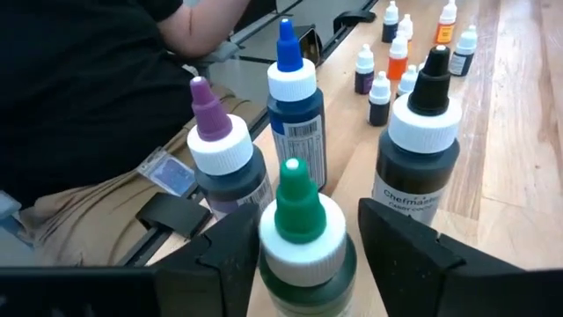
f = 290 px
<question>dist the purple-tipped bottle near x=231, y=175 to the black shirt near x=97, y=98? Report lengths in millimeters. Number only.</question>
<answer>490</answer>
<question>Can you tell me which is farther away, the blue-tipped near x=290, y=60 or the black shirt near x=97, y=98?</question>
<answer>black shirt</answer>
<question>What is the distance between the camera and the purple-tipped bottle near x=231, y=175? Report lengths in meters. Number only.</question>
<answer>0.129</answer>
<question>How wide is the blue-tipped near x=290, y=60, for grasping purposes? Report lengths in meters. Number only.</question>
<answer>0.012</answer>
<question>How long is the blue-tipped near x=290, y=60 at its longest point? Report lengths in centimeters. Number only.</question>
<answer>2.5</answer>
